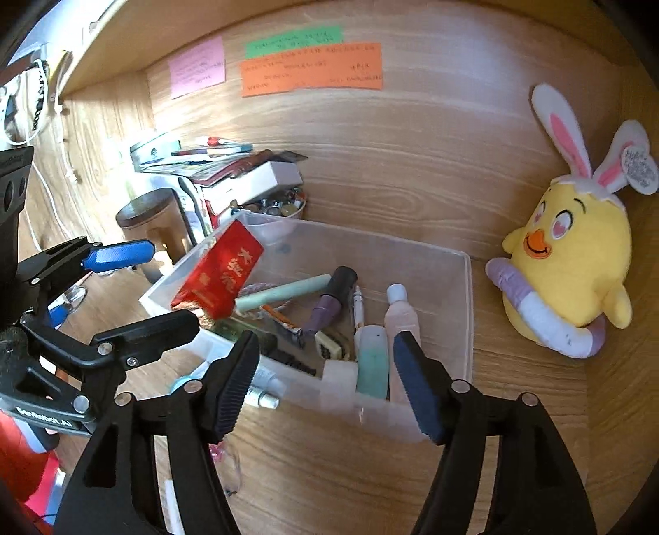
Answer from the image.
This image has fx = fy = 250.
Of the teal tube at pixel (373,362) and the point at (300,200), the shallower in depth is the teal tube at pixel (373,362).
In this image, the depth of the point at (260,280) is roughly 299 mm.
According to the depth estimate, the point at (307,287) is 273 mm from the camera.
